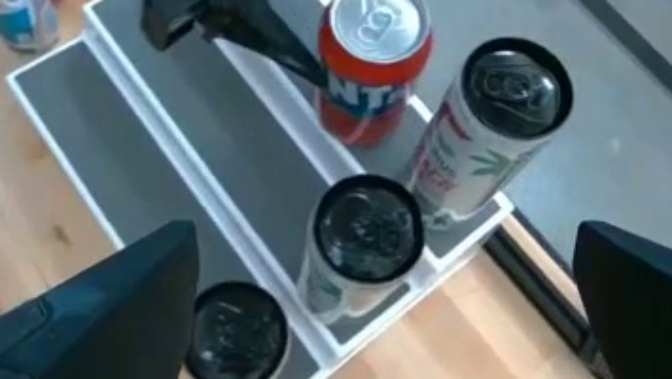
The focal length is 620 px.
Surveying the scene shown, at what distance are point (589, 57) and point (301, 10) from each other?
1393mm

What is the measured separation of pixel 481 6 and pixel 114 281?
1.720 metres

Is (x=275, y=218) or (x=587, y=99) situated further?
(x=587, y=99)

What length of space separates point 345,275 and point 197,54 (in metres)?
0.279

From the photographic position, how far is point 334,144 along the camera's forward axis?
438 mm

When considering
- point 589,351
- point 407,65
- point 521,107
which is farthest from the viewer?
point 589,351

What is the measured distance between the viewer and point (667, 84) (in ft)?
5.392

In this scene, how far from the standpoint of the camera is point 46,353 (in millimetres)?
64

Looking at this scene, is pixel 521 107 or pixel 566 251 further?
pixel 566 251

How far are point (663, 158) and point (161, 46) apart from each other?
60.94 inches

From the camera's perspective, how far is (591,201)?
150.0cm

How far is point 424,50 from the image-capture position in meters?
0.334

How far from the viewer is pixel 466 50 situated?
1.612 metres

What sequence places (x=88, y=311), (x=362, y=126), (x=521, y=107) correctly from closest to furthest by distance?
1. (x=88, y=311)
2. (x=521, y=107)
3. (x=362, y=126)

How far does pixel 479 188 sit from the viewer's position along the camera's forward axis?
34.0 cm

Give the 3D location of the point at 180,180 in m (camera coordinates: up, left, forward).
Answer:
(0.007, 0.124, 0.496)

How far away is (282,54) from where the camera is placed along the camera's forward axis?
35.1cm

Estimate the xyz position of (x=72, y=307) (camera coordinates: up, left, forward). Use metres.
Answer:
(-0.014, 0.031, 0.074)

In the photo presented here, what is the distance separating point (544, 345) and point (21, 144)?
475mm

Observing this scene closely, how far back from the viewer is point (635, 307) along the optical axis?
90 mm

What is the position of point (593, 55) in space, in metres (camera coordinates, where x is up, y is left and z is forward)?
(0.365, -0.703, 1.649)

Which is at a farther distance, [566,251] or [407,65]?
[566,251]

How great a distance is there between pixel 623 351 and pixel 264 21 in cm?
28.6
